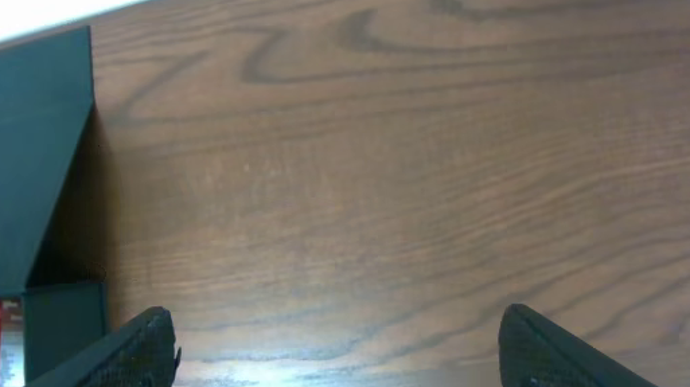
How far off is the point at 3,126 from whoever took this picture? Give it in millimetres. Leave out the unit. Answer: 406
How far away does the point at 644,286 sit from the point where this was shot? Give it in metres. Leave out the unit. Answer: 0.309
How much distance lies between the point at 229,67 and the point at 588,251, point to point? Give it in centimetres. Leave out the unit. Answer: 32.1
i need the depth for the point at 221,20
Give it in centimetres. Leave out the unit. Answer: 38.3
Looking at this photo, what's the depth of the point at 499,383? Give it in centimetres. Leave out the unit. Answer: 32.1
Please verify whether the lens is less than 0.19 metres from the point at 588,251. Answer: no
